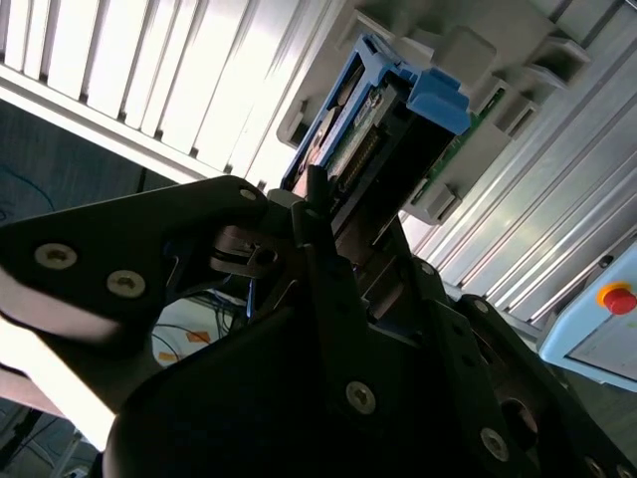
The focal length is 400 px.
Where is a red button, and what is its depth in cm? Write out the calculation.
Pixel: (620, 301)
Opposite edges: (620, 288), (620, 314)
Apparent span = 314 − 288 = 26 px
Real span ≈ 2.9 cm
Depth = focal length × real span ÷ apparent span = 400 × 2.9 ÷ 26 = 44.6 cm
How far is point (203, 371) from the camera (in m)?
0.07
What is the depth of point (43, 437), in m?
2.00
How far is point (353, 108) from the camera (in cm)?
16.2
